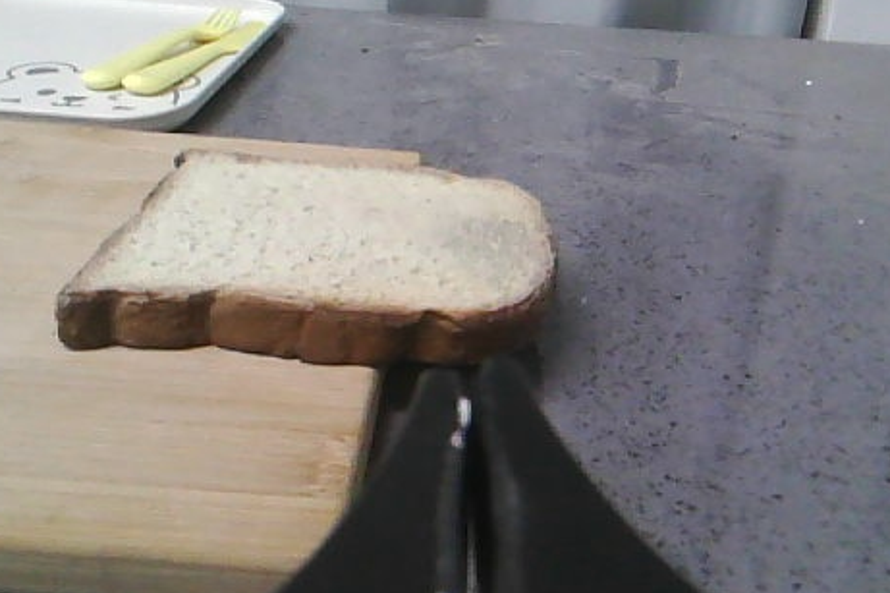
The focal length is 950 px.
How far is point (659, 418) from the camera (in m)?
0.28
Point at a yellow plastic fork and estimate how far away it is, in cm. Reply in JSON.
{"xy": [109, 74], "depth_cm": 51.4}
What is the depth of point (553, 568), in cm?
7.1
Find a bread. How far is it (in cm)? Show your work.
Pixel: (309, 261)
Edges: (98, 247), (553, 273)
Size in the image = sqrt((553 - 98)^2 + (273 - 247)^2) = 456 px
Real size ≈ 13.7 cm
Depth = focal length * real size / size in the image = 950 * 13.7 / 456 = 28.5 cm
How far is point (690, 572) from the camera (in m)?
0.23
